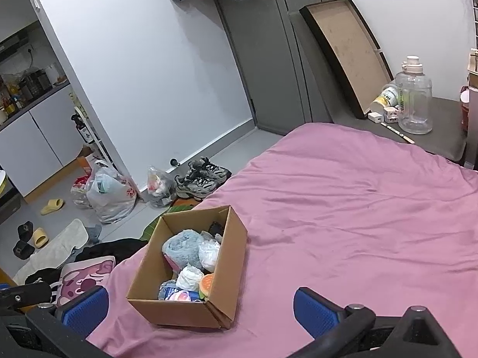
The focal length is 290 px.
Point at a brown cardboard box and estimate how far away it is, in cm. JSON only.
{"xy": [216, 314], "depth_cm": 41.0}
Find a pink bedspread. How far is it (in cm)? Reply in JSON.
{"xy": [354, 216], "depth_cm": 50.9}
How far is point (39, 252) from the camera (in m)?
1.65
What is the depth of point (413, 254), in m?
0.39
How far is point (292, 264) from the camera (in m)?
0.49
